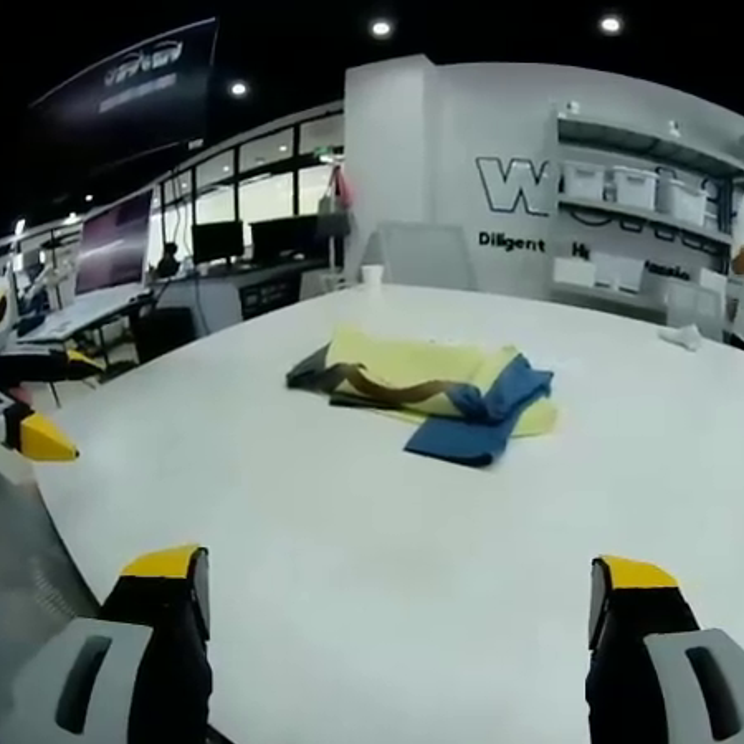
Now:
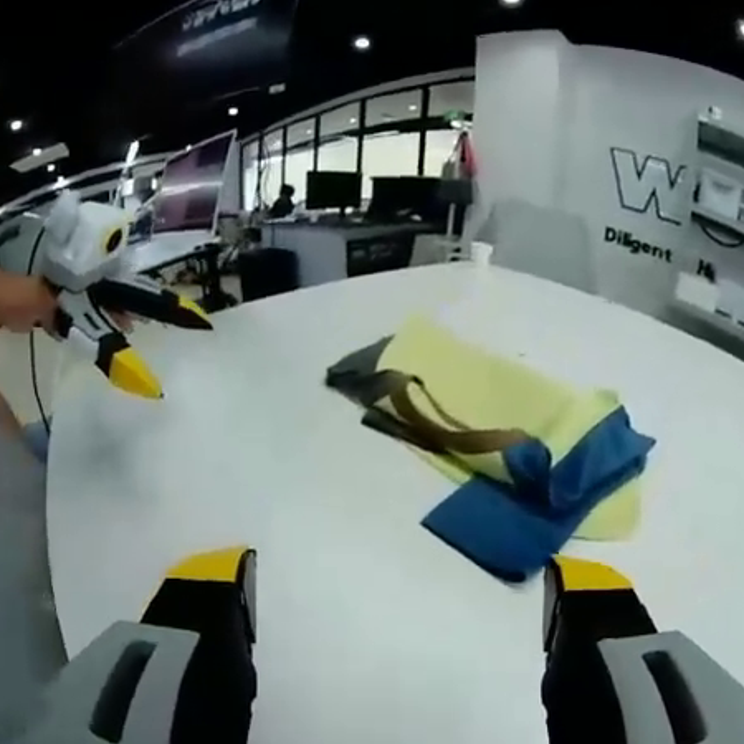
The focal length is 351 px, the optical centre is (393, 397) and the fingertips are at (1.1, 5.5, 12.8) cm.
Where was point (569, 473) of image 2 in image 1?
[496, 398]
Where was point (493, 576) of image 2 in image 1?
[466, 466]
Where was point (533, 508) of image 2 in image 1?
[479, 423]
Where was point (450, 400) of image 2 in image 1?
[389, 374]
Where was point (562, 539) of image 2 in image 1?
[505, 436]
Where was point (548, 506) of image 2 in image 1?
[489, 419]
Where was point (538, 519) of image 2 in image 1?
[483, 427]
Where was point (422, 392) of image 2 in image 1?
[368, 373]
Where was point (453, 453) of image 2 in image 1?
[408, 406]
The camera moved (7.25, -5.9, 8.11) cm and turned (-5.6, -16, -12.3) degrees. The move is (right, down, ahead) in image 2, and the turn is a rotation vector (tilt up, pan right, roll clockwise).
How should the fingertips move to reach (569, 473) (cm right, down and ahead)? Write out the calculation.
Same point in image 1: (496, 398)
Lens distortion: too large to triangulate
Estimated depth: about 24.3 cm
Right of the camera: about 13.7 cm
Down from the camera: about 5.9 cm
From the fingertips = (right, down, depth) - fingertips = (13.7, 5.9, 24.3) - (1.1, 5.5, 12.8) = (12.6, 0.4, 11.5) cm
Between the fingers? no
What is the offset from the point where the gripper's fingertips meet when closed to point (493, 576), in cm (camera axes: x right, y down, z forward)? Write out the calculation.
Same point in image 1: (466, 466)
Lens distortion: too large to triangulate
Estimated depth: about 19.6 cm
Right of the camera: about 6.4 cm
Down from the camera: about 11.4 cm
From the fingertips = (right, down, depth) - fingertips = (6.4, 11.4, 19.6) - (1.1, 5.5, 12.8) = (5.3, 5.9, 6.8) cm
Between the fingers? no
